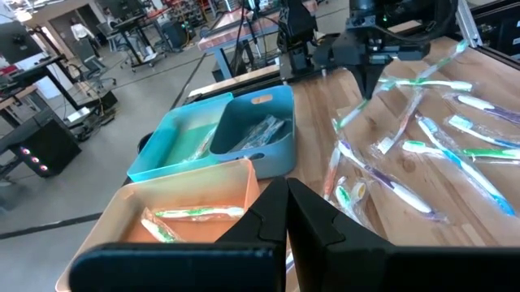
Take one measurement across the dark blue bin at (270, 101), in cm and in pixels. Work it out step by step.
Actual size ≈ 16.3 cm
Opposite edges: (213, 136), (294, 130)
Size in pixels = √((294 - 213)² + (136 - 130)²) = 81 px
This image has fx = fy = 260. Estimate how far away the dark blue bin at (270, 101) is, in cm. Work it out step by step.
Distance = focal length · actual size / size in pixels = 260 · 16.3 / 81 = 52.3 cm
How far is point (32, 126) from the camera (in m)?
3.013
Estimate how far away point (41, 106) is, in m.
3.614
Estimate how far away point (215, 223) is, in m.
0.412
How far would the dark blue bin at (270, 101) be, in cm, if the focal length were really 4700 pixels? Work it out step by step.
Distance = focal length · actual size / size in pixels = 4700 · 16.3 / 81 = 945.8 cm
